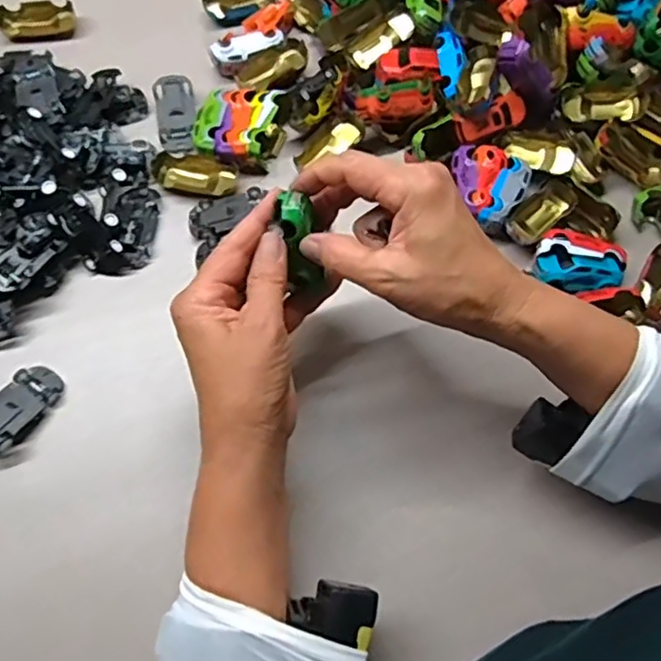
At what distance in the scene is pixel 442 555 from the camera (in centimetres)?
39.0

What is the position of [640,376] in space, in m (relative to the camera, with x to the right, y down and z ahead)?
(0.167, 0.025, 0.334)

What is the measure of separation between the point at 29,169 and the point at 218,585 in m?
0.332

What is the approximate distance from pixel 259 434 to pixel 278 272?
90 millimetres

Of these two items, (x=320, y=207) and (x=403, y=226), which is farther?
(x=320, y=207)

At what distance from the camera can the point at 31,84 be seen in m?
0.492

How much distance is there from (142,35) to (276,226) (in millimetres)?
311

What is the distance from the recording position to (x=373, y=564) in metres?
0.384

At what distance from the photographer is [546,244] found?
453 millimetres

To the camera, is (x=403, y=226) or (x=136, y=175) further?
(x=136, y=175)

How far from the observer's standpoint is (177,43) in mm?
549

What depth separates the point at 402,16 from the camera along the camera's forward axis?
533 mm

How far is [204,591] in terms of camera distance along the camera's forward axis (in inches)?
12.51

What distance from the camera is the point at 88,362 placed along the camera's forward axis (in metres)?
0.435

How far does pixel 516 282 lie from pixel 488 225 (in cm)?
14.9

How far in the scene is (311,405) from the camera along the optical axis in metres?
0.419

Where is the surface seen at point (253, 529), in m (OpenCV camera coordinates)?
(-0.038, 0.100, 0.324)

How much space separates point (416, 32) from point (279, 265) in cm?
30.0

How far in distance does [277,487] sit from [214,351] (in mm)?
81

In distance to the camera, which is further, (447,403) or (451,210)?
(447,403)

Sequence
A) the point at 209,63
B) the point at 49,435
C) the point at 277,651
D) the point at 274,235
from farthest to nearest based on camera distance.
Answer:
the point at 209,63 → the point at 49,435 → the point at 274,235 → the point at 277,651

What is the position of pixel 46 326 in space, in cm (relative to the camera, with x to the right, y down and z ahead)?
(-19.7, -0.3, 44.9)

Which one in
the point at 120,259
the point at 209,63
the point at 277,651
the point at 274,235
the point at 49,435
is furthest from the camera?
the point at 209,63
